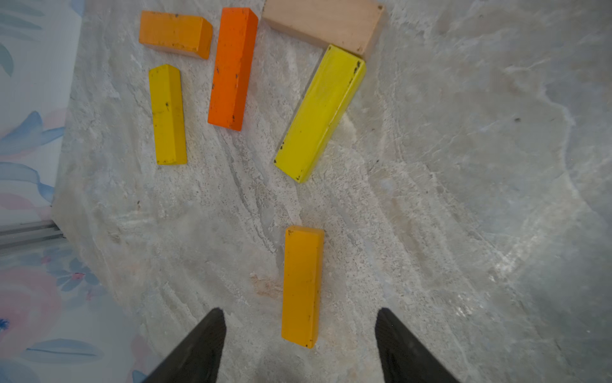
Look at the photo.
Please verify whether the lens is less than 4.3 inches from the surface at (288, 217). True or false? false
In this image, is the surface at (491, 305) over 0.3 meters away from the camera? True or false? false
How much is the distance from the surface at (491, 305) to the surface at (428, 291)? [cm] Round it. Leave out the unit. 4
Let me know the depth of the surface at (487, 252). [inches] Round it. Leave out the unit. 5
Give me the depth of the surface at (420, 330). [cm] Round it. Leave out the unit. 15
